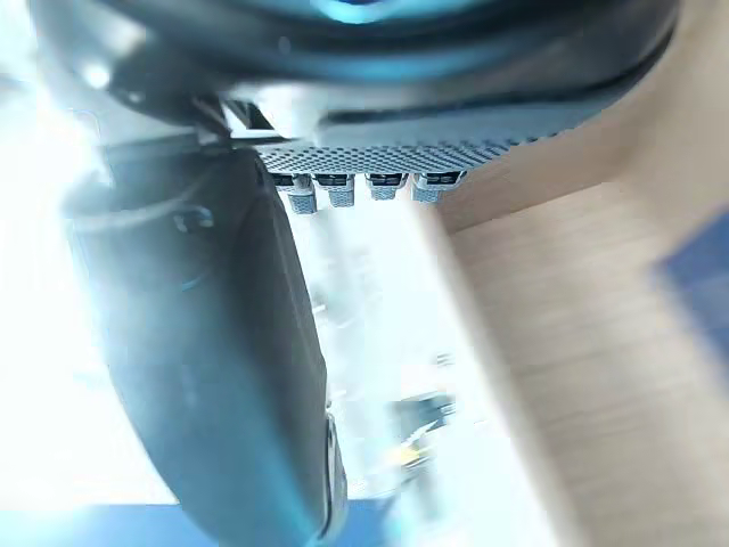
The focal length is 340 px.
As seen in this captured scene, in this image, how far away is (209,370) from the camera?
0.185ft

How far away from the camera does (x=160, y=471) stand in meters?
0.06

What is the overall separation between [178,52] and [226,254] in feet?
0.09

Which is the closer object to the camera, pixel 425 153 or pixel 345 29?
pixel 345 29

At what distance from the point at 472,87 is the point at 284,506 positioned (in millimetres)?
85

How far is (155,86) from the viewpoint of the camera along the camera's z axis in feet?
0.15

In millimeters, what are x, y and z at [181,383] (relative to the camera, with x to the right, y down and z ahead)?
(-31, 17, 56)

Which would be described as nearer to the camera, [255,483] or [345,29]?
[345,29]

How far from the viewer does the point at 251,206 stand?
56 millimetres

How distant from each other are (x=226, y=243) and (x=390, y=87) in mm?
33

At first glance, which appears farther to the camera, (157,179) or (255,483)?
(255,483)

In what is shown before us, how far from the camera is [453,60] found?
4.5 centimetres

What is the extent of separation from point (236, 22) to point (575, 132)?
0.52m

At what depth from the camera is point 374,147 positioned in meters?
0.07

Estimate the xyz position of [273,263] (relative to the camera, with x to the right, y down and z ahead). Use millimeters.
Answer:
(-17, -2, 62)

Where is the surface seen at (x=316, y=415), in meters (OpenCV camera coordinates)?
(-0.012, 0.031, 0.078)

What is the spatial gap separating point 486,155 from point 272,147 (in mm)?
42

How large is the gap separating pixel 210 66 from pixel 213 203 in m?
0.02

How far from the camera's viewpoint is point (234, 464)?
64mm

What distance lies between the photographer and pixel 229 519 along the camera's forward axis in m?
0.07

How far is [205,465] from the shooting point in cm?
6.2
